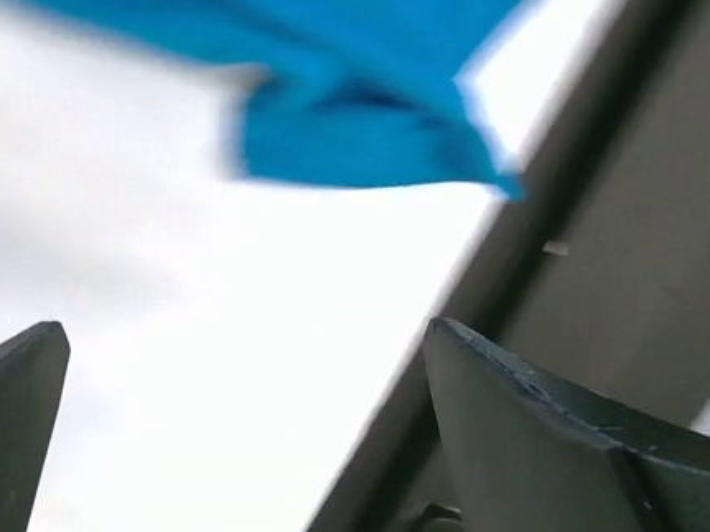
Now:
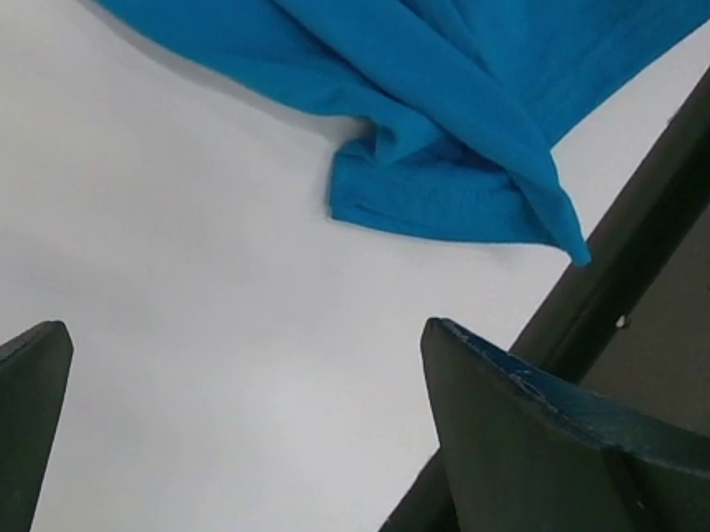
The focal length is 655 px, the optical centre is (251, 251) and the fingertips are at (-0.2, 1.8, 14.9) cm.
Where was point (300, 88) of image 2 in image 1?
[190, 36]
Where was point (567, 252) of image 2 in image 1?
[497, 187]
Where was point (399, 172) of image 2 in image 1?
[310, 120]
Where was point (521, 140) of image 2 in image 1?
[430, 74]
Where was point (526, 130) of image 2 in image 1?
[434, 62]
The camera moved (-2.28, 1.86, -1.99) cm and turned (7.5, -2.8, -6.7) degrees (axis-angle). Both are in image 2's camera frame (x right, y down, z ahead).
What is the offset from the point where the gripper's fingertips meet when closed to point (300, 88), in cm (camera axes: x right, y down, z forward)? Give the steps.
Match in image 1: (190, 36)
Lens distortion: small
With the camera's turn undone = (190, 36) rotated by (-7.5, 2.8, 6.7) degrees = (243, 124)
Parallax in x = 243 - 300 = -57 px
Pixels from centre = 243 - 251 = -8 px
Depth = (focal length · move right - pixels from centre · move ahead) / parallax = (655 · (-2.28) - (-8) · (-1.99)) / (-57) = (-1493.4 - 15.92) / (-57) = -1509.32 / (-57) = 26.5 cm
Right of the camera = (x - centre x) · depth / focal length = (300 - 251) · 26.5 / 655 = 2.0 cm
Down from the camera = (y - centre y) · depth / focal length = (88 - 251) · 26.5 / 655 = -6.6 cm
Offset = (right, down, depth) - fingertips = (2.0, -6.6, 26.5) - (-0.2, 1.8, 14.9) = (2.2, -8.4, 11.6) cm
Would the fingertips close on that exact spot? no
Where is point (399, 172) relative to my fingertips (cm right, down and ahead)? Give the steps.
Match in image 1: (310, 120)
Lens distortion: small
With the camera's turn undone = (310, 120) rotated by (-7.5, 2.8, 6.7) degrees = (351, 216)
Parallax in x = 351 - 399 = -48 px
Pixels from centre = 351 - 251 = 100 px
Depth = (focal length · move right - pixels from centre · move ahead) / parallax = (655 · (-2.28) - 100 · (-1.99)) / (-48) = (-1493.4 - (-199)) / (-48) = -1294.4 / (-48) = 27.0 cm
Right of the camera = (x - centre x) · depth / focal length = (399 - 251) · 27.0 / 655 = 6.1 cm
Down from the camera = (y - centre y) · depth / focal length = (172 - 251) · 27.0 / 655 = -3.3 cm
Offset = (right, down, depth) - fingertips = (6.1, -3.3, 27.0) - (-0.2, 1.8, 14.9) = (6.3, -5.1, 12.1) cm
Would the fingertips close on that exact spot? no
